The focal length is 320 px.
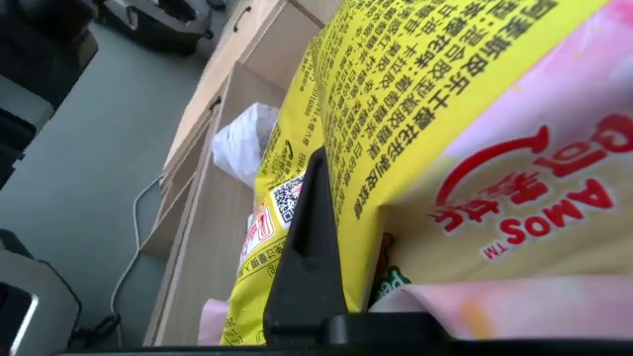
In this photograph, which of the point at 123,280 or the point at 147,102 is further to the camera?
the point at 147,102

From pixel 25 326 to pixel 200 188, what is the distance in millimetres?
512

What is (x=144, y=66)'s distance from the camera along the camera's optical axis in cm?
178.8

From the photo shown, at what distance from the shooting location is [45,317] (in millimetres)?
731

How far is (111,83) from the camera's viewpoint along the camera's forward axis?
156.0 centimetres

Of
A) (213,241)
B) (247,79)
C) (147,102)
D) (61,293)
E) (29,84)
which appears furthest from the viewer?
(147,102)

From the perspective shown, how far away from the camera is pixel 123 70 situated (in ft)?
5.463

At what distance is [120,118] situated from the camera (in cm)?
148.1

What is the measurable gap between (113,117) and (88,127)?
132mm

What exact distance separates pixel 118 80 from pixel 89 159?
1.749 ft

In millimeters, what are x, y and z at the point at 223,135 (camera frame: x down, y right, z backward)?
(-84, -196, -705)

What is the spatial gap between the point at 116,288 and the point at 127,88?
3.332ft

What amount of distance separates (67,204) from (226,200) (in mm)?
815

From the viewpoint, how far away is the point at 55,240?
3.372 feet

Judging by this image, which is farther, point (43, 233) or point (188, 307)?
point (43, 233)

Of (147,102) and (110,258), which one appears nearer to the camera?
(110,258)

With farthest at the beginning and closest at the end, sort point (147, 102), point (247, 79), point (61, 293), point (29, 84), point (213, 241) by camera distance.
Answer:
point (147, 102) > point (247, 79) > point (61, 293) > point (213, 241) > point (29, 84)

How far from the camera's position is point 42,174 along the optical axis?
3.694 feet

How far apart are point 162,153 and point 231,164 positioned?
0.992 metres

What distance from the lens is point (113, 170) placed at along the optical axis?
1.307 m

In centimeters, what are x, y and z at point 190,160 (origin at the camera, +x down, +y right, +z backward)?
(-5.2, -46.6, -122.7)

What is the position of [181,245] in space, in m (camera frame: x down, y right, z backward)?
(0.120, -0.220, -0.540)

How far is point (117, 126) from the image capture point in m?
1.444
